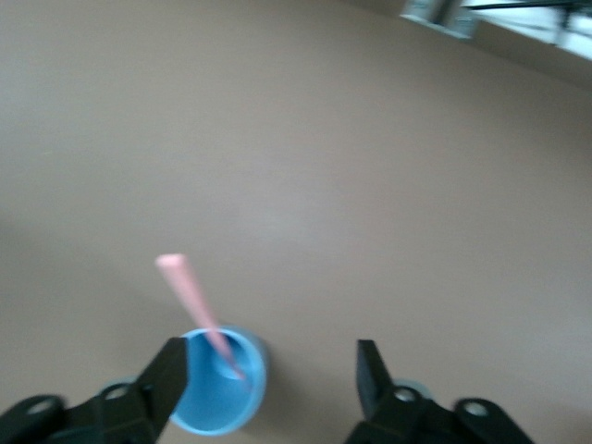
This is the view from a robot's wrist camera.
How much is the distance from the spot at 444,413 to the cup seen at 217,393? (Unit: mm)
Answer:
Around 270 millimeters.
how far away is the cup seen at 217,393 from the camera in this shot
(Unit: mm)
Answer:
Roughly 329 millimeters from the viewpoint.
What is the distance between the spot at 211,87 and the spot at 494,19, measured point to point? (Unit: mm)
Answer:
~353 millimeters
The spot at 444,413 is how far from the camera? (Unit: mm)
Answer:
Its depth is about 108 millimeters.
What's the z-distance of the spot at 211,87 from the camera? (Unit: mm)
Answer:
It's 426 millimeters away.
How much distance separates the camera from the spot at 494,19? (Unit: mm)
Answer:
The spot at 494,19 sits about 431 millimeters away.
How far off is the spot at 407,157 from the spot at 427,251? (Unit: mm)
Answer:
I'd say 108 millimeters.
